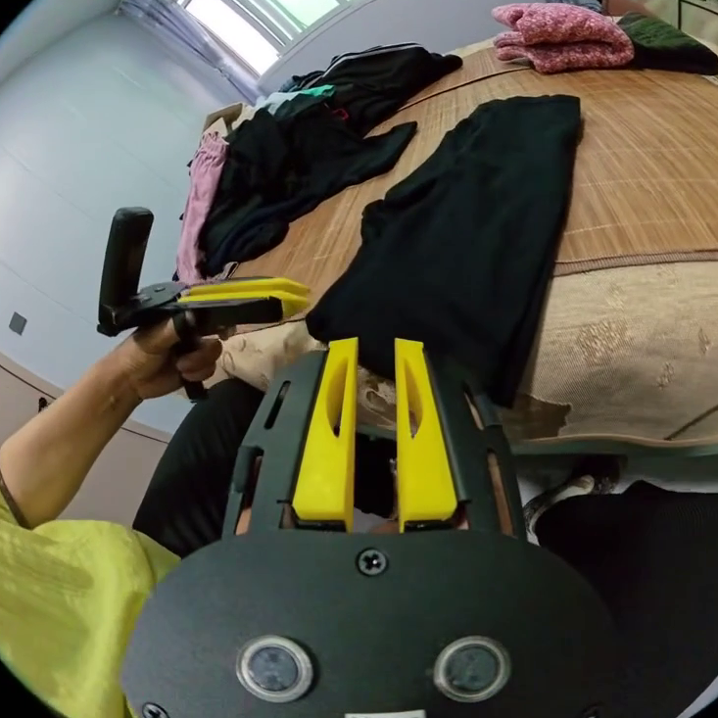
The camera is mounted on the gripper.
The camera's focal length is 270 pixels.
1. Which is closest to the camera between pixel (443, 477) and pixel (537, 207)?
Pixel (443, 477)
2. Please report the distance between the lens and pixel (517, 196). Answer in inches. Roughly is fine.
Approximately 9 in
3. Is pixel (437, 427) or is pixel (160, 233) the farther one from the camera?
Pixel (160, 233)
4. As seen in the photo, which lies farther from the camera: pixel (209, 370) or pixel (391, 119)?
Pixel (391, 119)
